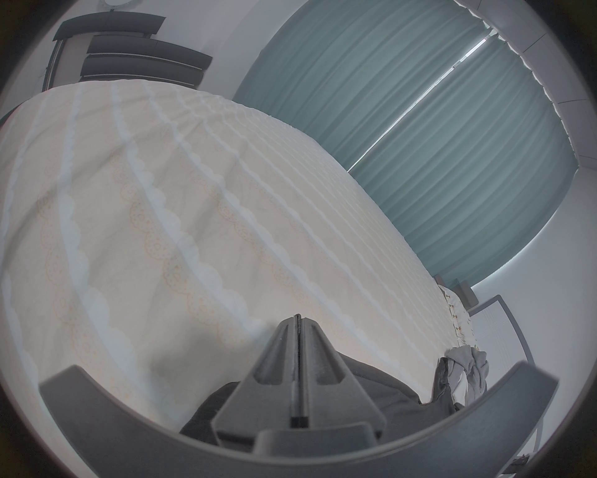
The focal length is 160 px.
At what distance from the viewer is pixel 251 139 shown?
1.039 ft

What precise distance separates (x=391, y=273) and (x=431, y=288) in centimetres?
64.3

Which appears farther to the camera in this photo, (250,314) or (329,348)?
(250,314)

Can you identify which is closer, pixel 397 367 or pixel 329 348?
pixel 329 348

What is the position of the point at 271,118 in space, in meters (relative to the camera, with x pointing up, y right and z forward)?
(0.527, -0.118, 0.600)

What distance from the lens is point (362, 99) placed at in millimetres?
971

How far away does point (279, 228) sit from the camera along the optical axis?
0.646 ft

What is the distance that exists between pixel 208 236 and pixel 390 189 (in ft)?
4.610

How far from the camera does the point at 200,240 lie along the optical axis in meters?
0.122

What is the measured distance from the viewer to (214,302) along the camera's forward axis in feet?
0.339

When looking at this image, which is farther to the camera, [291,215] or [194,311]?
[291,215]

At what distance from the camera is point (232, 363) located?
85 mm

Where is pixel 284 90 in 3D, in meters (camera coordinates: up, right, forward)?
(1.416, -0.126, 1.195)

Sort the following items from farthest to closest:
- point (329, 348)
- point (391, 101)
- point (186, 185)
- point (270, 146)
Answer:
point (391, 101) → point (270, 146) → point (186, 185) → point (329, 348)

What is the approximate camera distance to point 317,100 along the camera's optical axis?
1119 mm

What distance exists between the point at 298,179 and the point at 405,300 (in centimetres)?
38.1

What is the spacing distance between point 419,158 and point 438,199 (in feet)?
1.185

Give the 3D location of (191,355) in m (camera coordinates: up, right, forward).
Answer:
(-0.071, -0.065, 0.074)

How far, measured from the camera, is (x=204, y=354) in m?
0.079

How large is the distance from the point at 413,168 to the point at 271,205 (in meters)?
1.352

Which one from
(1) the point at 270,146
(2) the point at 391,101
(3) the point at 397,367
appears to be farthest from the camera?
(2) the point at 391,101

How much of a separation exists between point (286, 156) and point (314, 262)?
1.009 feet

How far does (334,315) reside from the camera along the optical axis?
16.9 centimetres
